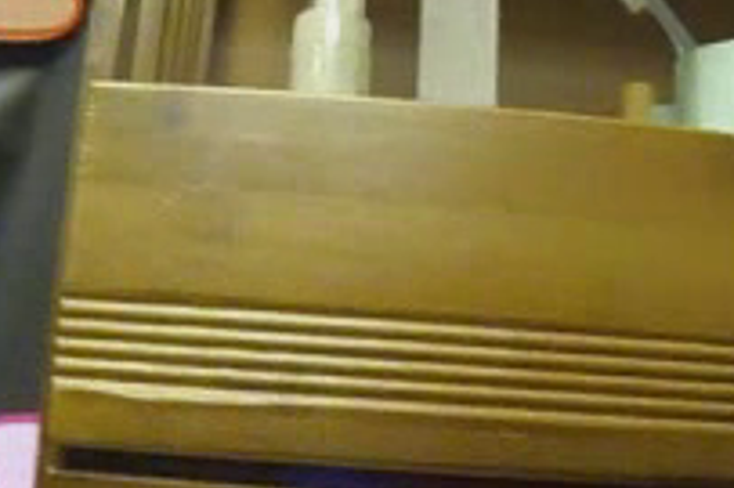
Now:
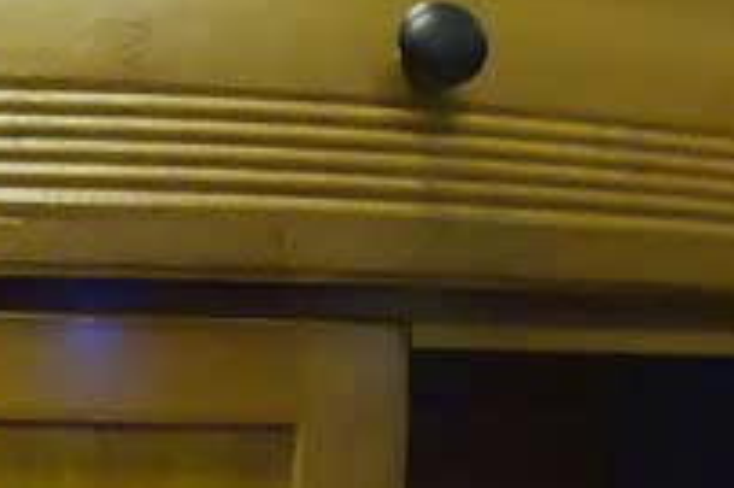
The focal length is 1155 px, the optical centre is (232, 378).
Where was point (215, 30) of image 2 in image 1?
[667, 286]
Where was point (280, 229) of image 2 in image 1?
[720, 448]
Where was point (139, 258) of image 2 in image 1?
[615, 468]
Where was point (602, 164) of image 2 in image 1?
out of view
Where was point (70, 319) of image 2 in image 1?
out of view
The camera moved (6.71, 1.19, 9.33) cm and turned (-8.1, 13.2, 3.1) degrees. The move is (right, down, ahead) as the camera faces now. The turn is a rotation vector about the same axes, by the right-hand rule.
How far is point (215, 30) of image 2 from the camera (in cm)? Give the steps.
Same point in image 1: (667, 286)
Lens distortion: too large to triangulate
Depth by eye ≈ 31.6 cm
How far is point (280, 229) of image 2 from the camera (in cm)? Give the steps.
Same point in image 1: (720, 448)
Lens distortion: too large to triangulate
Depth by eye ≈ 32.0 cm
